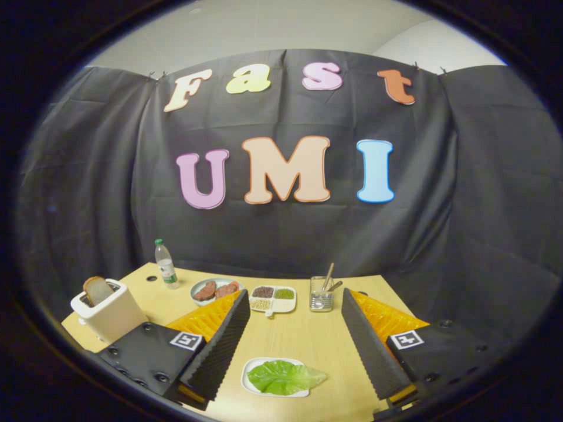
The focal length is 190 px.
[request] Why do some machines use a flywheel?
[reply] A flywheel stores rotational energy and helps keep the machine's speed steady.
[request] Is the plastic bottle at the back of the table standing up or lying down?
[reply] The bottle is standing upright.
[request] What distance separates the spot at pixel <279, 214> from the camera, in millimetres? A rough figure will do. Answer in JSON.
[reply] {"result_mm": 832}
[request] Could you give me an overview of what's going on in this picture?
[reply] A two-jawed gripper reaches over a light wooden table set with several kinds of food and a few kitchen items. Behind the table hangs a dark cloth decorated with big colourful letters. The view is rounded with dark corners, as if seen through a very wide lens.
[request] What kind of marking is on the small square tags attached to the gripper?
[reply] They carry a blocky black-and-white pattern, like a printed marker code.
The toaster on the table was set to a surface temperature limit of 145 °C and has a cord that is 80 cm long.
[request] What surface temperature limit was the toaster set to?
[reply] The toaster's surface temperature limit was set to 145 °C.
